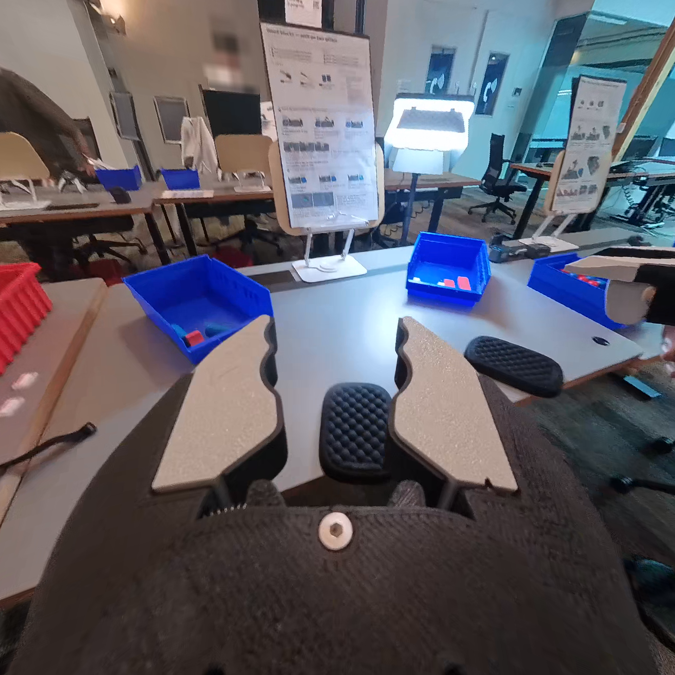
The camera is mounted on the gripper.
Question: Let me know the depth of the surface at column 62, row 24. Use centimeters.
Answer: That's 292.1 centimetres.

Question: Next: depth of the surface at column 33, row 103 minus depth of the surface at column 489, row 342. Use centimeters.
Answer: 106.4 centimetres farther.

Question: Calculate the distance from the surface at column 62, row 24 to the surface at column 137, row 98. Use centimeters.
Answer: ~239.2 centimetres

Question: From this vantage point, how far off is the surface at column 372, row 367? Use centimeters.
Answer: The depth is 60.1 centimetres.

